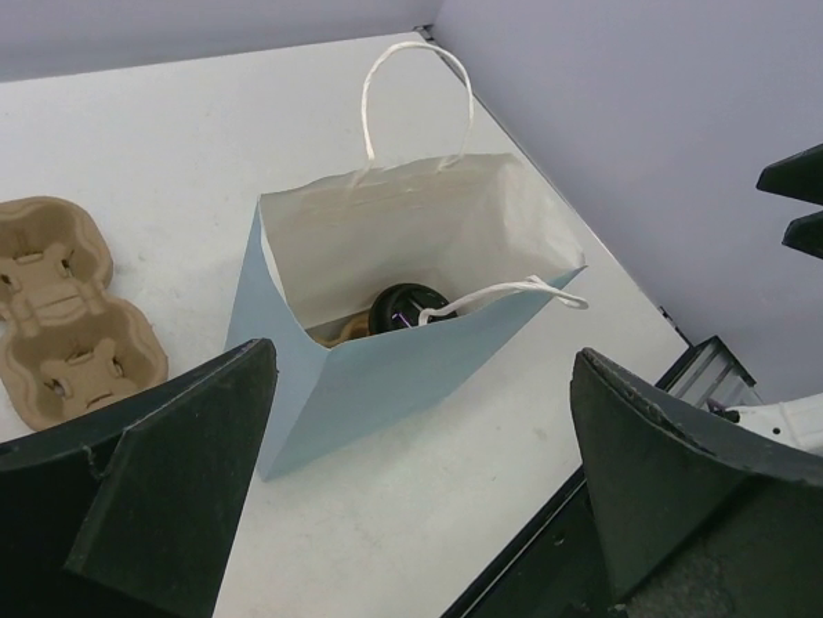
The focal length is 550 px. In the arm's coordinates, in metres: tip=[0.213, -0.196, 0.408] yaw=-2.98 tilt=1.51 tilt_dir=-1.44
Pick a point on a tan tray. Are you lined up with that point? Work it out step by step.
Tan tray: pixel (62, 318)
Where the gripper would land if lowered vertically: (237, 567)
Gap right in the image ≈ -0.177 m
Gap up in the image ≈ 0.157 m
Image right, in the arm's axes = (cos(yaw), sin(yaw)) = (cos(-2.98), sin(-2.98)) = (-0.987, -0.161)
Image up, in the arm's axes = (-sin(yaw), cos(yaw)) = (0.161, -0.987)
Move = gap right × image right + gap up × image up = -0.177 × (-0.987, -0.161) + 0.157 × (0.161, -0.987) = (0.200, -0.126) m
New position = tip + move = (0.213, -0.196) + (0.200, -0.126) = (0.413, -0.322) m
Length of the move = √(0.200² + (-0.126)²) = 0.236 m
Lined up (within 0.02 m)? 0.236 ≥ 0.02, so no
